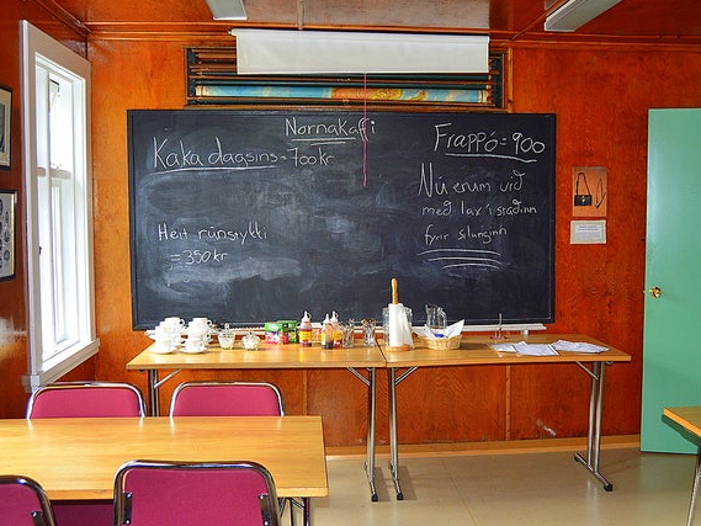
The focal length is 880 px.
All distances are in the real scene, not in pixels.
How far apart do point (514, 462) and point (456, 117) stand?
2203 millimetres

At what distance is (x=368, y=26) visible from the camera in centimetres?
525

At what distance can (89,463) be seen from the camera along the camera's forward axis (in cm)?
279

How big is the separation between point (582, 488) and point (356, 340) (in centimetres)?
156

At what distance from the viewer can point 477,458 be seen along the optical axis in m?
5.47

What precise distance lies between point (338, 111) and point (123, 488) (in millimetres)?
3524

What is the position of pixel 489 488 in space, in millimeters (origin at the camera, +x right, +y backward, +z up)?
(785, -4871, -1272)

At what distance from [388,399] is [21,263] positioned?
2324mm

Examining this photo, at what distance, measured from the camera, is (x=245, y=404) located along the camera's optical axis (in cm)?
356

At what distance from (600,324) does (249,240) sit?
236cm

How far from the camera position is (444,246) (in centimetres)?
563

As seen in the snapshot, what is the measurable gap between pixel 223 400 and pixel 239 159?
2.28 m

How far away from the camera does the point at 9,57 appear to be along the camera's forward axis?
13.8 feet

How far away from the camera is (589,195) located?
569cm

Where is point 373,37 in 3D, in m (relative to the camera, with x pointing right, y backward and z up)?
(0.15, -5.36, 1.36)

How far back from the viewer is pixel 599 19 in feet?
16.5

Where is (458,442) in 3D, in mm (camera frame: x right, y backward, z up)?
(713, -5702, -1183)

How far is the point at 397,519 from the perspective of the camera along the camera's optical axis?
4.39m
